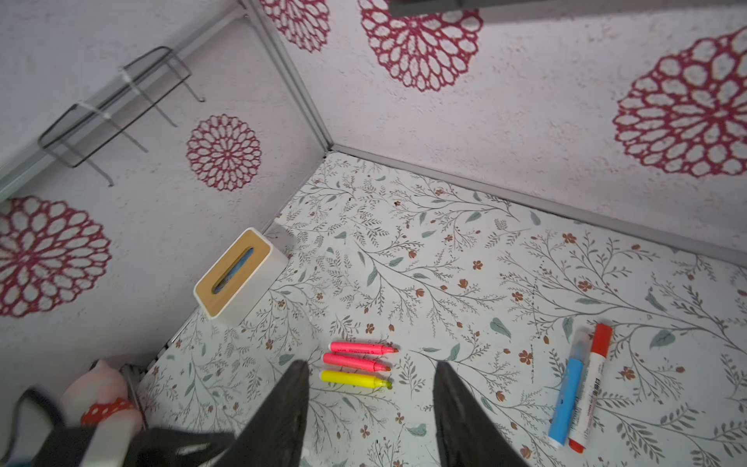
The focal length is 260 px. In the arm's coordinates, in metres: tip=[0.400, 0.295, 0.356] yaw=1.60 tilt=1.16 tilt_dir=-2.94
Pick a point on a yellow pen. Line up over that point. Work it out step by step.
Yellow pen: at (330, 376)
Where the gripper would land: (459, 423)
Offset right in the picture ≈ -0.188 m
Offset up in the picture ≈ 0.063 m
Picture right, in the arm's axes = (cos(yaw), sin(yaw)) = (cos(1.60), sin(1.60)) = (-0.029, 1.000)
Picture up, in the arm's axes = (-sin(yaw), cos(yaw)) = (-1.000, -0.029)
Move = offset right × picture right + offset up × picture up = -0.188 × (-0.029, 1.000) + 0.063 × (-1.000, -0.029) = (-0.058, -0.190) m
Target = tip + move = (0.400, 0.295) + (-0.058, -0.190) = (0.342, 0.105) m
Distance to move = √((-0.058)² + (-0.190)²) = 0.199 m
Lined up already (within 0.02 m)? 0.199 ≥ 0.02, so no
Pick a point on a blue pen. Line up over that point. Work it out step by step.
Blue pen: at (572, 378)
Where the gripper would land: (459, 423)
Offset right in the picture ≈ 0.144 m
Offset up in the picture ≈ 0.039 m
Picture right, in the arm's axes = (cos(yaw), sin(yaw)) = (cos(1.60), sin(1.60)) = (-0.029, 1.000)
Picture up, in the arm's axes = (-sin(yaw), cos(yaw)) = (-1.000, -0.029)
Move = offset right × picture right + offset up × picture up = 0.144 × (-0.029, 1.000) + 0.039 × (-1.000, -0.029) = (-0.043, 0.143) m
Target = tip + move = (0.400, 0.295) + (-0.043, 0.143) = (0.357, 0.438) m
Distance to move = √((-0.043)² + 0.143²) = 0.149 m
Lined up already (within 0.02 m)? 0.149 ≥ 0.02, so no
